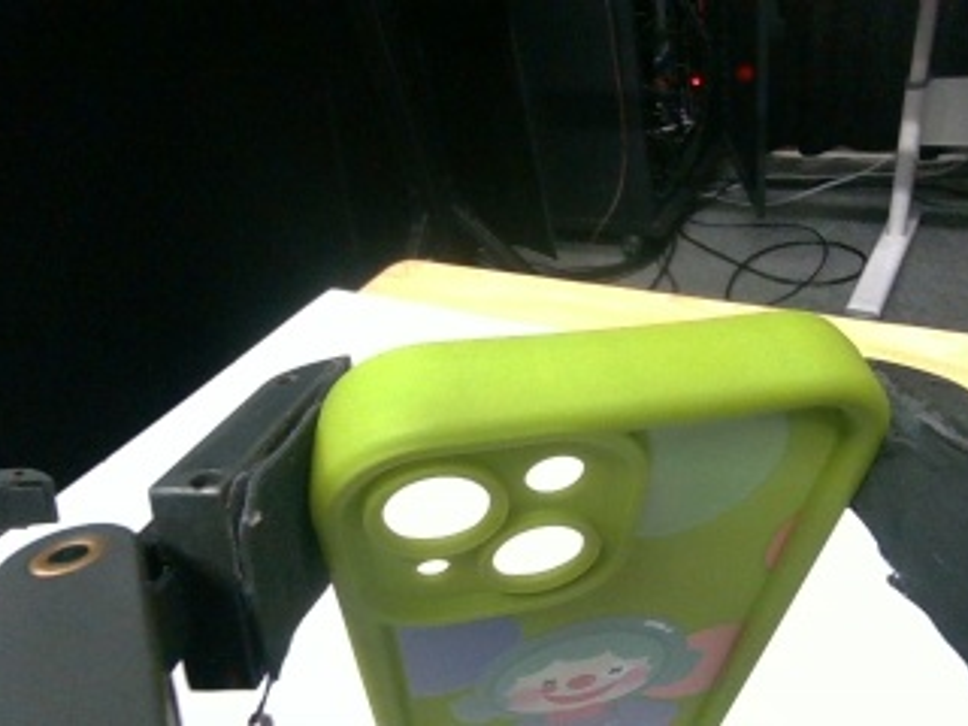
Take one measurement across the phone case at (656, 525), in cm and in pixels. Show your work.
Real size: about 6.8 cm
Edge pixels: (328, 556), (841, 509)
Size in pixels = sqrt((841 - 328)^2 + (556 - 509)^2) = 515 px
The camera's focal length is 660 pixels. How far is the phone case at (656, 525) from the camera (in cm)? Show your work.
Depth = focal length * real size / size in pixels = 660 * 6.8 / 515 = 8.7 cm
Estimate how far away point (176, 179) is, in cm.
111.3
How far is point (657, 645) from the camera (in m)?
0.11
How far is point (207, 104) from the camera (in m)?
1.14
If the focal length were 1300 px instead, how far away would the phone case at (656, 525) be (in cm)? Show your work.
Depth = focal length * real size / size in pixels = 1300 * 6.8 / 515 = 17.2 cm
